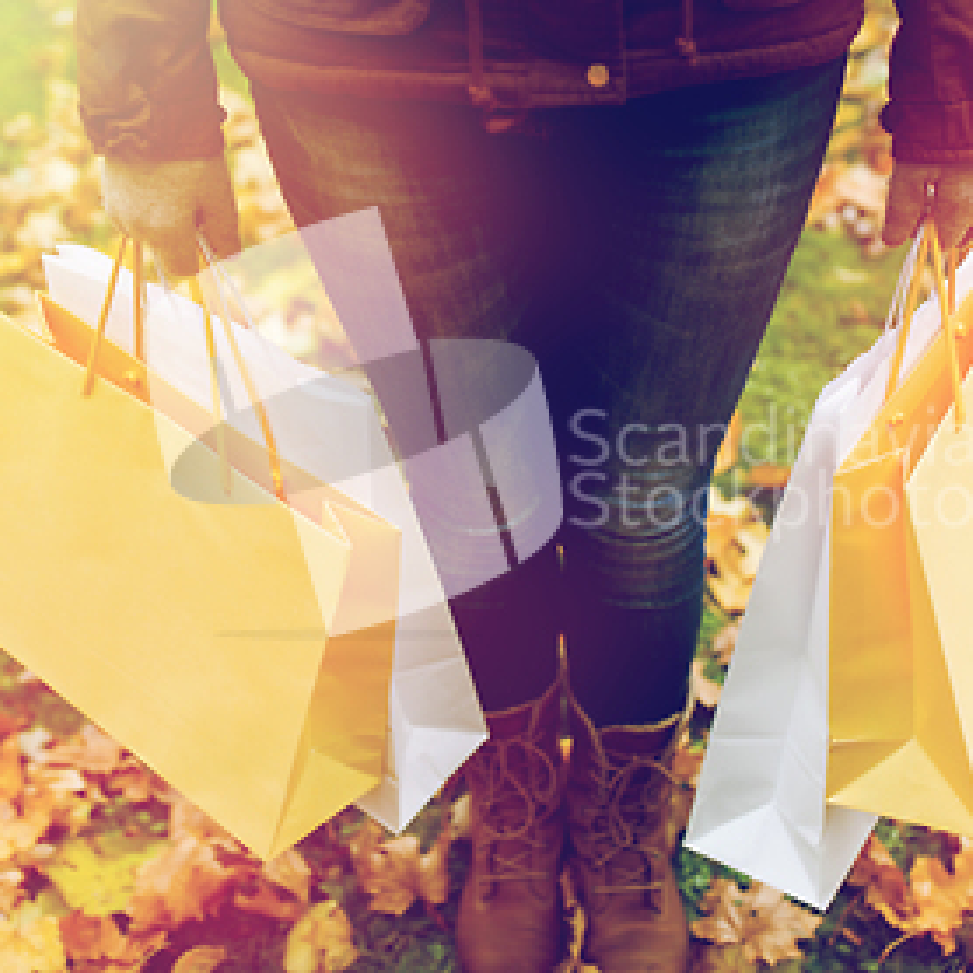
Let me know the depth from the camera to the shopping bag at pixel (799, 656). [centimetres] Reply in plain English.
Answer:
Maybe 83.5 cm.
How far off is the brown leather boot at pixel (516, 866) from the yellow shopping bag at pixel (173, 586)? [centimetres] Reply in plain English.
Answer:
Just about 43.0 cm.
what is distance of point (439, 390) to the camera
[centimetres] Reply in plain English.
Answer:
Looks like 84.1 cm.
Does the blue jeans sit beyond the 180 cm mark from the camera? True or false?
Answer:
false
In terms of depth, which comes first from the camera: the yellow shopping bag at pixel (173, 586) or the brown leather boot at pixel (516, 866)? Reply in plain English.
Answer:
The yellow shopping bag sits closer.
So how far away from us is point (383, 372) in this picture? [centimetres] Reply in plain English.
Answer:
Estimated at 84.7 cm.
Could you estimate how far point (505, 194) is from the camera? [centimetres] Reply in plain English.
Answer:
Roughly 76.9 cm from the viewpoint.
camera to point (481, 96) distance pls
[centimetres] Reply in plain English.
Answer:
70.0 cm from the camera.
